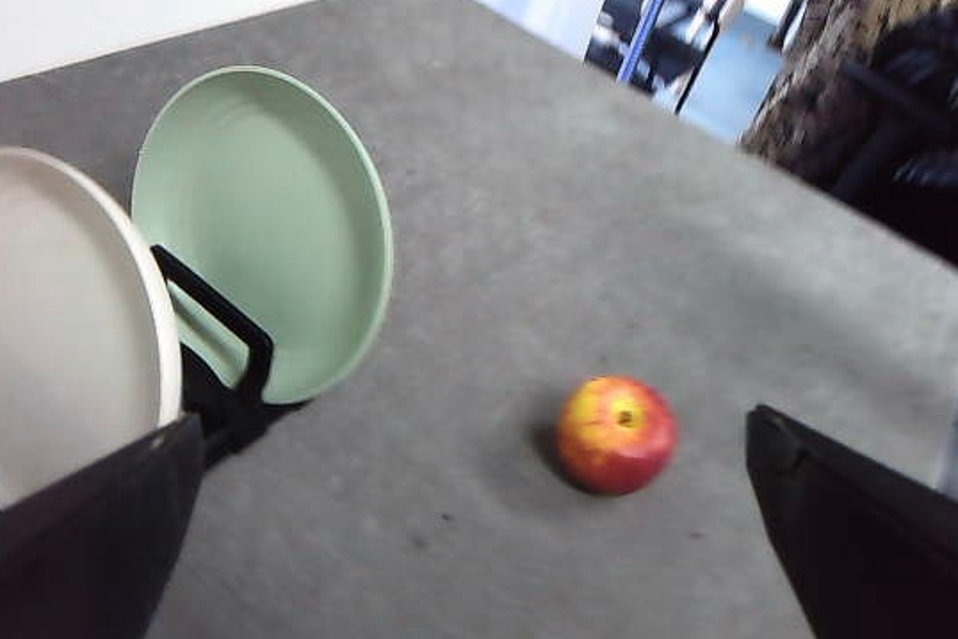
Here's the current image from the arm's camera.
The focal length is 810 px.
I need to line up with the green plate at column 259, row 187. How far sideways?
It's 13.5 cm left.
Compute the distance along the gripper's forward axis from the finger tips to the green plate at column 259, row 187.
Close to 37.4 cm.
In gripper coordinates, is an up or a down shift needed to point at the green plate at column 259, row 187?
It's down in the gripper's frame.
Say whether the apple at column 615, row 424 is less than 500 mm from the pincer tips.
Yes.
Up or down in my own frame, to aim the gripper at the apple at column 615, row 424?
Move down.
